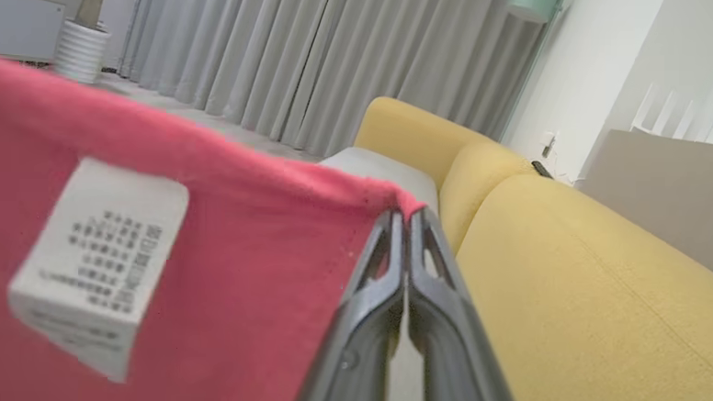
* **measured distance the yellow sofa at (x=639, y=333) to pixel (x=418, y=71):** 10.0 feet
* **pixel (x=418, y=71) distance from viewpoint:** 10.7 feet
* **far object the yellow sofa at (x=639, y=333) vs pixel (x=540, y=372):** pixel (x=540, y=372)
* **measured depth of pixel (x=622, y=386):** 1.2 feet
